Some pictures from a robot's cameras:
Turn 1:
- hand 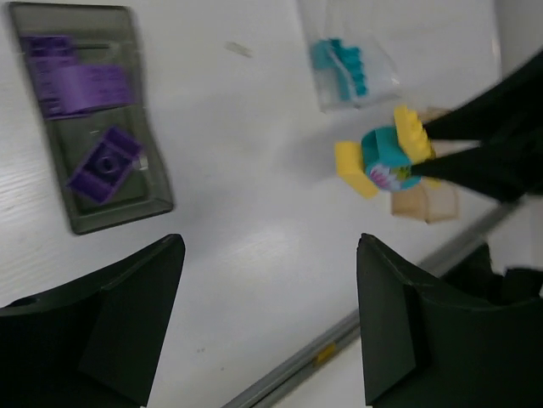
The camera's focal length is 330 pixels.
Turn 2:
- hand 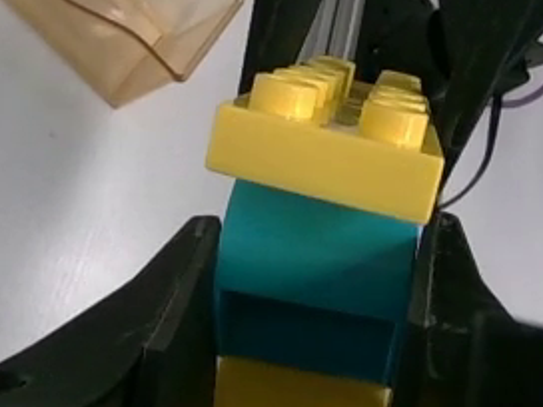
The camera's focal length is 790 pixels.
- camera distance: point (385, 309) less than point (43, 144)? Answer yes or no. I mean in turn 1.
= Yes
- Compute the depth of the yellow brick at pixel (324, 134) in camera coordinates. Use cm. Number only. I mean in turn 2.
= 10.8
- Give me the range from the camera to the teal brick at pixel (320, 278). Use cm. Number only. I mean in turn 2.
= 12.3
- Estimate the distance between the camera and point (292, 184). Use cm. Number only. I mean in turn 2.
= 10.9
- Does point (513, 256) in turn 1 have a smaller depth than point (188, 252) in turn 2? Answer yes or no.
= No
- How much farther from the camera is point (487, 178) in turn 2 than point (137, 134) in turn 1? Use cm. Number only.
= 36.4
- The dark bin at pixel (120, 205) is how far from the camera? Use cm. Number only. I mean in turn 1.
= 31.6
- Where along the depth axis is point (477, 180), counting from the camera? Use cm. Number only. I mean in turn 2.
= 66.9
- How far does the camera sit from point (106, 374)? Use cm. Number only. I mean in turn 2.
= 7.9
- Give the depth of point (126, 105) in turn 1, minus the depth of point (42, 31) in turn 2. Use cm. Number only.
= -13.7
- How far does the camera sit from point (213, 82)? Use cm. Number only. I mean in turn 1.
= 35.2
